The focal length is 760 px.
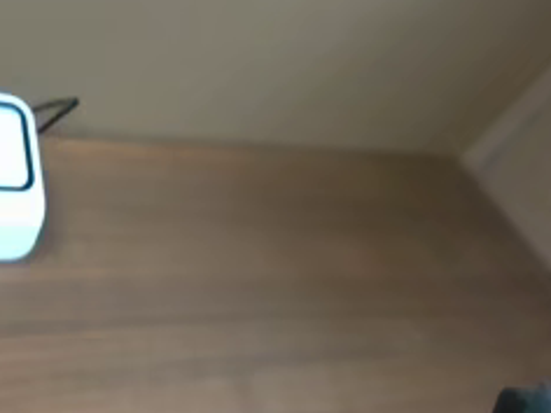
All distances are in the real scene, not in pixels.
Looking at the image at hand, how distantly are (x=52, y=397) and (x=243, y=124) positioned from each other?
0.434m

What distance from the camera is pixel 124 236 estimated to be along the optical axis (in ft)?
2.302

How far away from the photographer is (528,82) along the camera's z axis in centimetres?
110.4

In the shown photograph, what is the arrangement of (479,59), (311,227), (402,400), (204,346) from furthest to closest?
1. (479,59)
2. (311,227)
3. (402,400)
4. (204,346)

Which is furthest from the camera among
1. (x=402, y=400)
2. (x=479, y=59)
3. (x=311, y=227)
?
(x=479, y=59)

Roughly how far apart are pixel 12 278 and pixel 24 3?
0.236 m

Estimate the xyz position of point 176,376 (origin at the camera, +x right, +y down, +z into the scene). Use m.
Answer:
(-0.083, 0.140, 0.629)

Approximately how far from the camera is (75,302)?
62.1 cm

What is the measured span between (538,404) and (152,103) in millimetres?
729

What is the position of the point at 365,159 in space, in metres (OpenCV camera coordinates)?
(0.110, -0.062, 1.036)

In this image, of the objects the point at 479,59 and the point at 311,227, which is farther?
the point at 479,59

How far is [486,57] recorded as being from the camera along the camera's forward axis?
3.310ft

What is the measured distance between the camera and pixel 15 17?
62.3 cm

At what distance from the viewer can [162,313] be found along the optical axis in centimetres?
66.7

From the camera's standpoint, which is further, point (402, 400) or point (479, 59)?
point (479, 59)

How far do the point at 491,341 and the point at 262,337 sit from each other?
31.0 centimetres

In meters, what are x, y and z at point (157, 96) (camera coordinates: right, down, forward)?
(-0.125, -0.115, 0.787)

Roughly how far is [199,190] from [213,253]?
0.085 metres

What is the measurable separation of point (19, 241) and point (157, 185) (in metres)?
0.208

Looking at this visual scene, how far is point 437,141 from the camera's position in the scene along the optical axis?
3.678 feet

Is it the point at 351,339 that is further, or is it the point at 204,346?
the point at 351,339

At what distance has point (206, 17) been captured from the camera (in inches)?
28.79

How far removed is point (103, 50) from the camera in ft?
2.303
